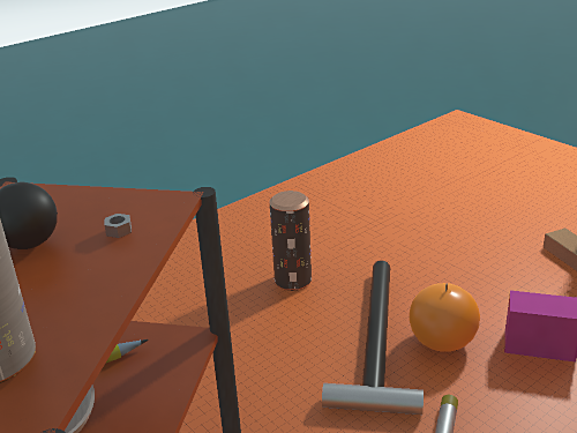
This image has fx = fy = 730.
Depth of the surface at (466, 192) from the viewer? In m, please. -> 1.242 metres.
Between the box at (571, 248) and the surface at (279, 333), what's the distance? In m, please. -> 0.436 metres.
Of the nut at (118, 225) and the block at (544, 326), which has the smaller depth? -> The nut.
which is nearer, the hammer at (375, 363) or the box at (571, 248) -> The hammer.
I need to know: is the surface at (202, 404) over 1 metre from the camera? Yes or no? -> No.
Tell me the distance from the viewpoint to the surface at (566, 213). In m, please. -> 1.166 metres.
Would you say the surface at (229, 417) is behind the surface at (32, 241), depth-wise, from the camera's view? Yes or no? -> Yes.
